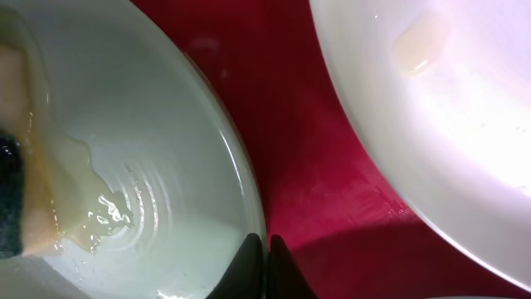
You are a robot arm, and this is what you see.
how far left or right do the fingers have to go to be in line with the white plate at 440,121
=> 4.6 cm to the right
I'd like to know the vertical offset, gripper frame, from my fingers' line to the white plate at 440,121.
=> 4.9 cm up
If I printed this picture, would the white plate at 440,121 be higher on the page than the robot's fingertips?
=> yes
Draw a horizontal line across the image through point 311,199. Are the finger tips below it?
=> yes
